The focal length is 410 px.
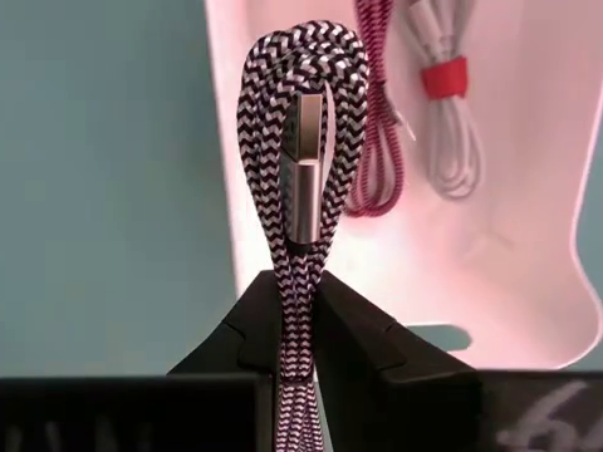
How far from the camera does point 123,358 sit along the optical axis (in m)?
0.267

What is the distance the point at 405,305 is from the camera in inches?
9.12

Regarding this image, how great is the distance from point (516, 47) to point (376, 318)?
184 millimetres

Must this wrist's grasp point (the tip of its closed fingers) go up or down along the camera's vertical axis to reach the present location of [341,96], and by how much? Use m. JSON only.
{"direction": "up", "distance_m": 0.045}

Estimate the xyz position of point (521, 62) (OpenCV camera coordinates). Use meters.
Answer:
(0.105, -0.079, 0.206)

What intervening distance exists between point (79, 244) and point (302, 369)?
18.9cm

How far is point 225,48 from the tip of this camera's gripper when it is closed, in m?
0.141

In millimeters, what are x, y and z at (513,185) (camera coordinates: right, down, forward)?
(112, -22, 229)

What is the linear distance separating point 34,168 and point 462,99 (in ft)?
0.757

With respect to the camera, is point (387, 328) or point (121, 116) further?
point (121, 116)

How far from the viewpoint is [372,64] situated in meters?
0.199

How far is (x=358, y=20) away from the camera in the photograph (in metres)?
0.193

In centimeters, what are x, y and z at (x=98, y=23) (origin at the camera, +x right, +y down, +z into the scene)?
(-10.0, -10.0, 19.2)

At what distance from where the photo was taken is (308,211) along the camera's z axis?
93 mm

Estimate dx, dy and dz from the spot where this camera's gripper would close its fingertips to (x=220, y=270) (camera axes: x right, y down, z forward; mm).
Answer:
(-49, 8, 134)

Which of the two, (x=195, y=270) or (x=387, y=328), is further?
(x=195, y=270)

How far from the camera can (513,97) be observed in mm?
212

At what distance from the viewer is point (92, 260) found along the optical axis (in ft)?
0.778

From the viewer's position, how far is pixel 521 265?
0.767 ft

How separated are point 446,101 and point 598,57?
0.067 m

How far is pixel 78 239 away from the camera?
0.759 feet

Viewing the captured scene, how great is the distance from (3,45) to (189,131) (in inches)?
4.03

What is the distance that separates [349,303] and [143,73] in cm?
17.3

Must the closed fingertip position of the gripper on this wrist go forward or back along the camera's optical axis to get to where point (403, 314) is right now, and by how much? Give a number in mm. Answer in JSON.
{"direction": "forward", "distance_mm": 119}
